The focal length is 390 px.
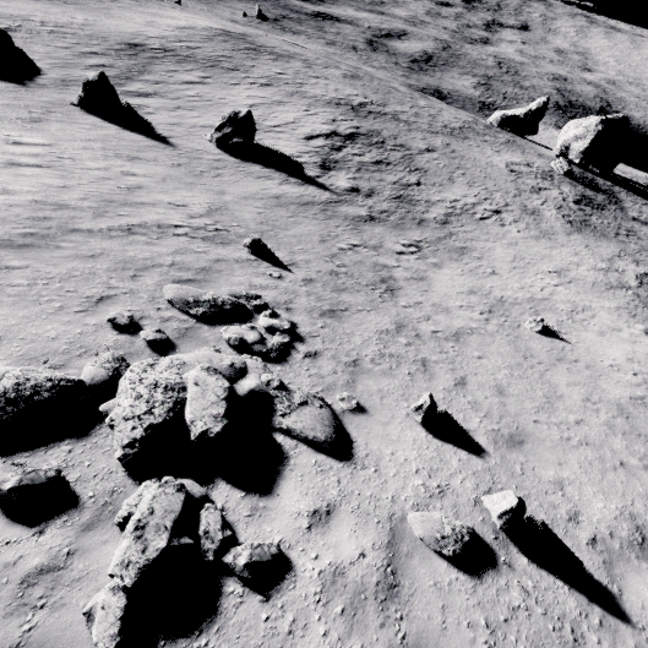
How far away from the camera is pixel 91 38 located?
36232 millimetres

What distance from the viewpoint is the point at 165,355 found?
323 inches

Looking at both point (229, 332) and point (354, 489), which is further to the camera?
point (229, 332)

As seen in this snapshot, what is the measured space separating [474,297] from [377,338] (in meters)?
6.79

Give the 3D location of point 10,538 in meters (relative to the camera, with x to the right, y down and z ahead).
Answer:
(-3.66, 2.49, 4.73)

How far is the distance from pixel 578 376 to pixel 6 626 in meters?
14.2

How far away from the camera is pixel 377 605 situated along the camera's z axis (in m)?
5.20

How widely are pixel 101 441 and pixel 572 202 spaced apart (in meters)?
36.9

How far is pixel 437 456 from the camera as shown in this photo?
7.90m

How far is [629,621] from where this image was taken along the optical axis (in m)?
6.15

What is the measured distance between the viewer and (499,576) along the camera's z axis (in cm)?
609

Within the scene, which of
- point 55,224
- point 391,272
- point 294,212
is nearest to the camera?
point 55,224

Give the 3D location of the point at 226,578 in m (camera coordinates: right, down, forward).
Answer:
(-1.21, 3.14, 4.98)

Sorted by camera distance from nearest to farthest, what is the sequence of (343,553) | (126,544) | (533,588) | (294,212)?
(126,544) → (343,553) → (533,588) → (294,212)

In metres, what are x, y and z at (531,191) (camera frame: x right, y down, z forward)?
(16.80, -10.78, 31.11)

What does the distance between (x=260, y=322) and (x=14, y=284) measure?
543 cm

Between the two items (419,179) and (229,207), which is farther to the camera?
(419,179)

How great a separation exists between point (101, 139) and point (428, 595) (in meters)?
23.7

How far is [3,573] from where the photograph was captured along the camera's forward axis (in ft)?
14.6

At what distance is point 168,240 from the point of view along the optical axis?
12.8 metres

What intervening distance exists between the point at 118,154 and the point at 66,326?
14016 mm

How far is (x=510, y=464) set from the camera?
328 inches

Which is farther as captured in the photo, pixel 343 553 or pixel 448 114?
pixel 448 114
